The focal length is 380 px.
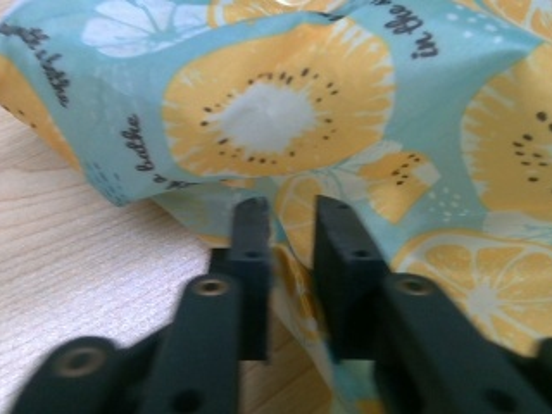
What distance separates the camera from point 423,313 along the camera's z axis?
0.214 ft

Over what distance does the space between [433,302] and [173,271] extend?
0.086 meters

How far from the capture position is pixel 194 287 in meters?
0.068

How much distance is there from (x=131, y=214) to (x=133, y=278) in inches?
0.89

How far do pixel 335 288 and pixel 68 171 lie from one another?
0.349ft

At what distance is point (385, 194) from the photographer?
0.429 feet

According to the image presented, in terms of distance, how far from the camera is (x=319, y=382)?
122 millimetres

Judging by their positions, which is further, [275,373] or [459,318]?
[275,373]

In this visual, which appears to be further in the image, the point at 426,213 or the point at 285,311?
the point at 426,213

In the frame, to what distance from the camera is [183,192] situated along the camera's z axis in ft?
0.382

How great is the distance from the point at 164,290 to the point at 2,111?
93 millimetres

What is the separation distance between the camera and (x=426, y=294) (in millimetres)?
70

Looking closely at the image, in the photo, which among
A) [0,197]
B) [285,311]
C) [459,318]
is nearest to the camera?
[459,318]

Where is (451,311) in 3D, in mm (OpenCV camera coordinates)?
(30, 18, 66)

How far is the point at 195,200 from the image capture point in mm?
115

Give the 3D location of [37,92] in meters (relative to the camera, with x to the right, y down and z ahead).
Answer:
(-0.058, -0.028, 0.087)

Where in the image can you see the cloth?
(404, 111)

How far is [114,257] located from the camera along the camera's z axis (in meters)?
0.125
